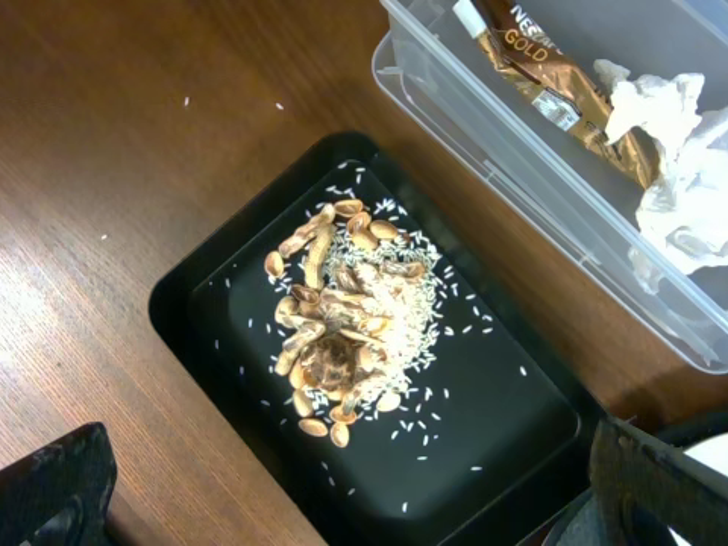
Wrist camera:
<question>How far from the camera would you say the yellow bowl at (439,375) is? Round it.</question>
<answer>I'd need a view that shows the yellow bowl, and this one doesn't.</answer>
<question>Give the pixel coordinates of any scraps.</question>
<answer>(348,310)</answer>
